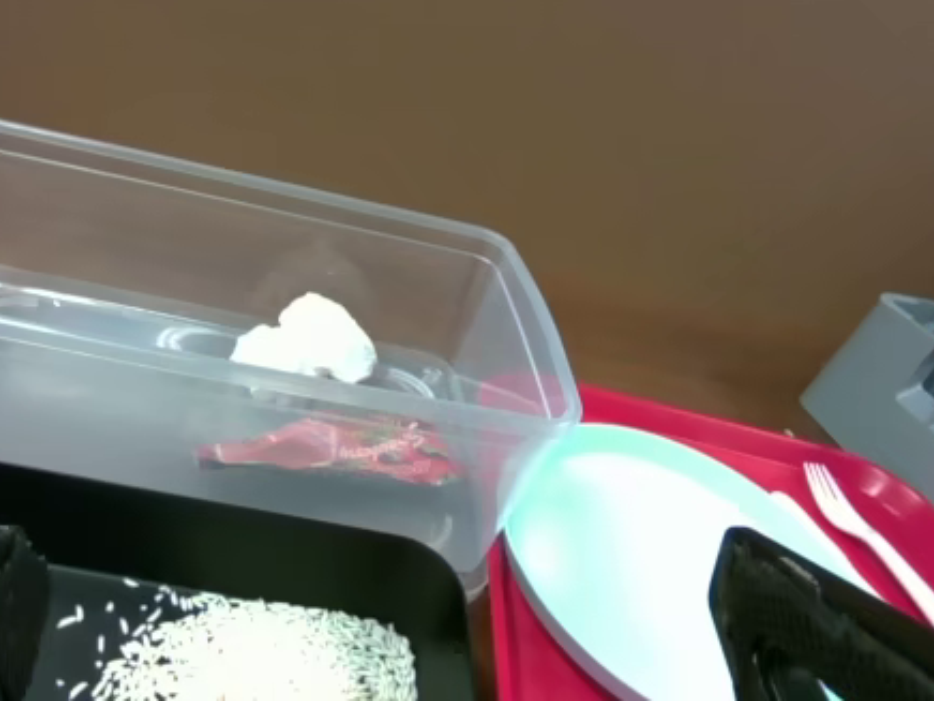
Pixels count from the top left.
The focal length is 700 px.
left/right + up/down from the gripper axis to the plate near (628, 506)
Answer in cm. Right: 13.6 centimetres, down: 18.9 centimetres
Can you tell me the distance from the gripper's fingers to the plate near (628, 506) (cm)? About 32.5 centimetres
